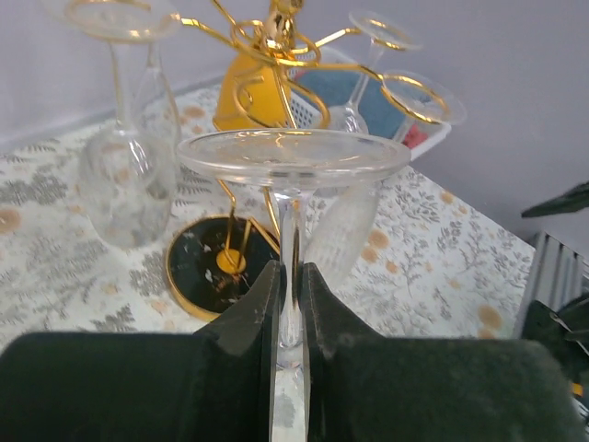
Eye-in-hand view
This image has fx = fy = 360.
- Next, the distance between the point at [479, 294] and the point at [509, 261]. Report lengths in inches.
- About 5.0 in
- Please estimate how far the point at [202, 202] lies from the point at [254, 319]. Report lengths in inches.
- About 18.3 in
- Identify the one closer to the camera: the point at [254, 319] or the point at [294, 52].
- The point at [254, 319]
- How much distance separates the camera from the point at [89, 278]? Report lengths in inches.
- About 16.0 in
- Along the viewing direction, how far away is the point at [17, 329]? Report lengths in inches.
- About 13.9 in
- What's the depth of the point at [202, 202] in this frame? Report lengths in inches.
- About 20.8 in
- Give me the direct distance from the point at [17, 329] to the point at [89, 278]. Report lengths in inches.
- About 3.2 in
